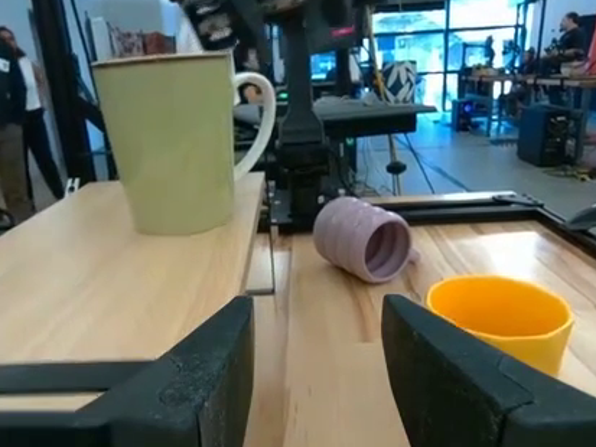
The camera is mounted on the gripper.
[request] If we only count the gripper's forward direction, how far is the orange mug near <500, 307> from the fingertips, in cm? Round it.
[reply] 21 cm.
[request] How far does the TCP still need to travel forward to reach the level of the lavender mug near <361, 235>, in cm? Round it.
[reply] 41 cm.
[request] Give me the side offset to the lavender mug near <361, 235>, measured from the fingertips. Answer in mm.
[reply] Right 82 mm.
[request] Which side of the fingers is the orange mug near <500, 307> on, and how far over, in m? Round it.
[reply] Right 0.15 m.
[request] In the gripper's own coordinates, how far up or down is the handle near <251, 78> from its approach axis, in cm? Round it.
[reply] Up 4 cm.
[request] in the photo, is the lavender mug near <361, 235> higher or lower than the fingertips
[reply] Higher.
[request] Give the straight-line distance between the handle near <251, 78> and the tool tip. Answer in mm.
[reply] 272 mm.
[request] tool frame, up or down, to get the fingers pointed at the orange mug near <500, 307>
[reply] Down.
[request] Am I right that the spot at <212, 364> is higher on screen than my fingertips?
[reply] No.
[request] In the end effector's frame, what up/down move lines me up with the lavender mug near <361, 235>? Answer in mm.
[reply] Down 136 mm.
